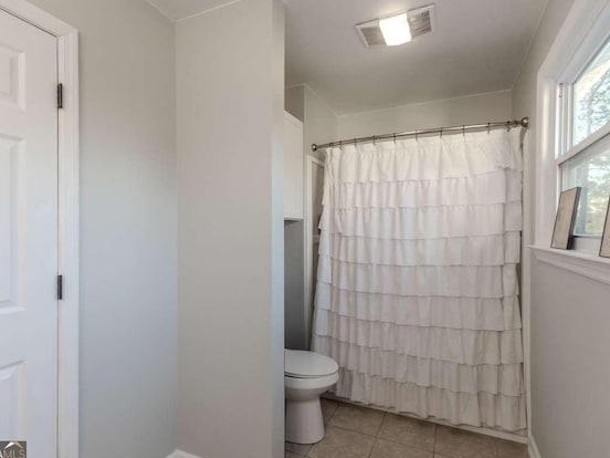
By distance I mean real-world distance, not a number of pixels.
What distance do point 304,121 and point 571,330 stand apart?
2053 millimetres

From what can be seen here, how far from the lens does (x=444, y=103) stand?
2682mm

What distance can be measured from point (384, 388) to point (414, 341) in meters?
0.45

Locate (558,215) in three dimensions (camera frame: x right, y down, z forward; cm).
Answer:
(114, -6, 138)

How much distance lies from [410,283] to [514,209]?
2.58 ft

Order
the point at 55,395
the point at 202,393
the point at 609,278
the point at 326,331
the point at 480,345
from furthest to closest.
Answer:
1. the point at 326,331
2. the point at 480,345
3. the point at 202,393
4. the point at 55,395
5. the point at 609,278

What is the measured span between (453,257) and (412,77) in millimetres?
1352

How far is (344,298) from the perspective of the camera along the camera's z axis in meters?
2.37

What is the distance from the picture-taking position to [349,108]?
2.92m

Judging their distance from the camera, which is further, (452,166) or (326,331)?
(326,331)

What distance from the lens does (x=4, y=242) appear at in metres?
1.12

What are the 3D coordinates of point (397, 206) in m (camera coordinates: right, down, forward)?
(0.65, -0.16, 2.19)

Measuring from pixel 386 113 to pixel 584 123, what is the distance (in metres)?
1.74

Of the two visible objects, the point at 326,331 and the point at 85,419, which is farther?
the point at 326,331

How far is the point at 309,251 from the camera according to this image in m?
2.54

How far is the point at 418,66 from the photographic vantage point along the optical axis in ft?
7.14

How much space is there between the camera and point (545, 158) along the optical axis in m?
1.61

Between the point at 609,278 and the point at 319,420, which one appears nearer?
the point at 609,278

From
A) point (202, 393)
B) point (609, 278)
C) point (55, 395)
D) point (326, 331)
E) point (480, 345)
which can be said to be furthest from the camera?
point (326, 331)

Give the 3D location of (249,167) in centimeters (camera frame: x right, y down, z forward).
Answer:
(-28, -31, 157)

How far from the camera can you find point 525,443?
6.31 ft

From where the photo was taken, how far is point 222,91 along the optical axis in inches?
64.3

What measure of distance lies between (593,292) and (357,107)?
2.35 m
